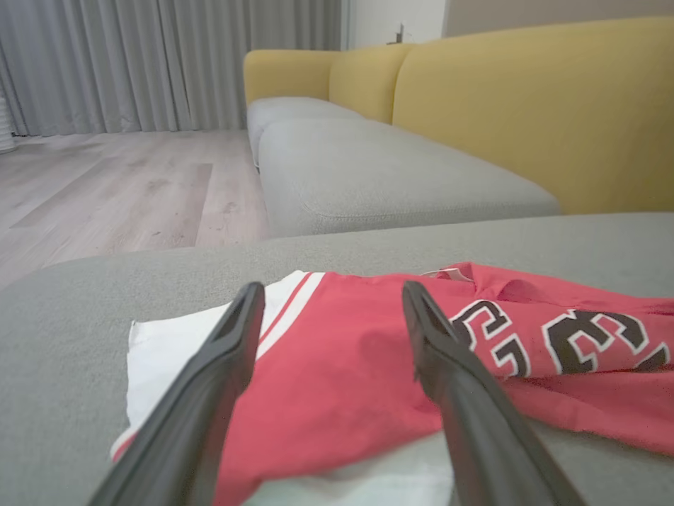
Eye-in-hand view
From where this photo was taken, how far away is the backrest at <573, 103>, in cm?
72
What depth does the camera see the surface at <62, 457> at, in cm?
17
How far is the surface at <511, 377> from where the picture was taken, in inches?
7
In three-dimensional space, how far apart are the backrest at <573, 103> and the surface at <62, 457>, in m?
0.94
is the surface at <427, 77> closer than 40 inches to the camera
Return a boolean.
false
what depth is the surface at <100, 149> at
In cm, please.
248
